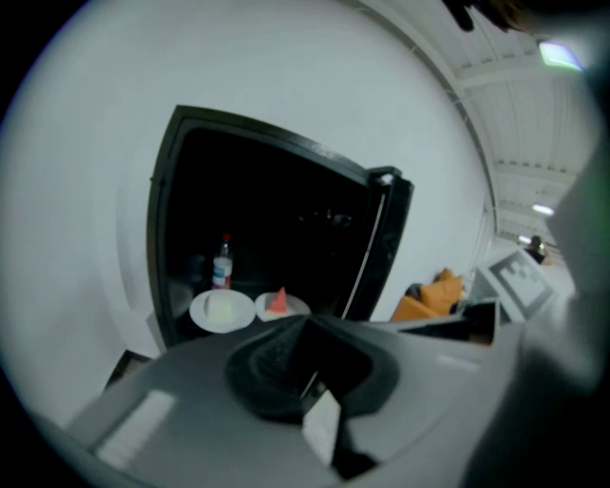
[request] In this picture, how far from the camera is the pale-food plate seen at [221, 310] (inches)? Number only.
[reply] 10.7
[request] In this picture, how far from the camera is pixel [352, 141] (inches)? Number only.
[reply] 21.9
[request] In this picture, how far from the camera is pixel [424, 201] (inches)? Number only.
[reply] 32.6
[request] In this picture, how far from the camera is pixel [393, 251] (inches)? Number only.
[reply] 9.5
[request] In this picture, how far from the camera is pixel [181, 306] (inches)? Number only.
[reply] 8.6
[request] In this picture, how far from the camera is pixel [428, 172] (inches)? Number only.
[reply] 30.6
